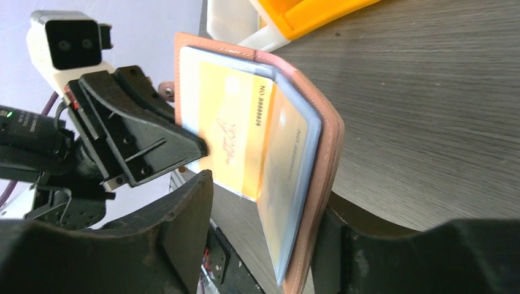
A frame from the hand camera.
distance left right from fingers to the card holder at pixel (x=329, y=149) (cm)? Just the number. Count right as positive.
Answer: 2.6
